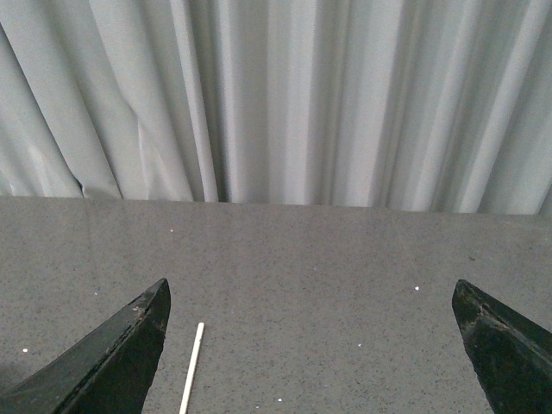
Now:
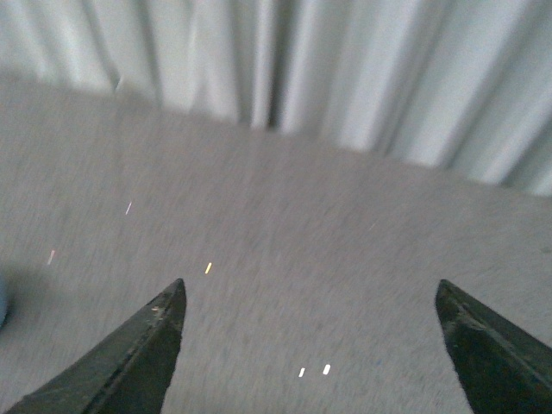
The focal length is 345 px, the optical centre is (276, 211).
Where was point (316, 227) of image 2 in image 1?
[267, 277]
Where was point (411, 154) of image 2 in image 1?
[349, 199]
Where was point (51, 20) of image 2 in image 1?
[19, 148]
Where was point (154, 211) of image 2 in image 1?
[120, 291]
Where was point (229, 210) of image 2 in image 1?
[188, 277]
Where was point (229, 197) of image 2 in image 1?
[188, 266]
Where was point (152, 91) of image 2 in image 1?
[113, 190]
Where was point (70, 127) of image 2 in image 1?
[41, 233]
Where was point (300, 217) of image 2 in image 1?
[252, 272]
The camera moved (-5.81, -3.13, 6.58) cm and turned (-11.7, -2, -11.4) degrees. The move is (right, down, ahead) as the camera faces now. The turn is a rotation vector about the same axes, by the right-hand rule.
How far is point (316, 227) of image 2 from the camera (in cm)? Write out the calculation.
Same point in image 1: (267, 277)
Lens distortion: small
Without the rotation = (267, 277) rotated by (11.7, 2, 11.4) degrees = (273, 204)
Parallax in x = 273 - 316 = -43 px
Pixels from centre = 273 - 276 = -3 px
Depth = (focal length · move right - pixels from centre · move ahead) / parallax = (345 · (-5.81) - (-3) · 6.58) / (-43) = (-2004.45 - (-19.74)) / (-43) = -1984.71 / (-43) = 46.2 cm
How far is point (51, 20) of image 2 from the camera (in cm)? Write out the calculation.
Same point in image 1: (19, 148)
Lens distortion: small
Without the rotation = (19, 148) rotated by (11.7, 2, 11.4) degrees = (44, 22)
Parallax in x = 44 - 51 = -7 px, too small to triangulate
Estimated depth ≈ 59.7 cm
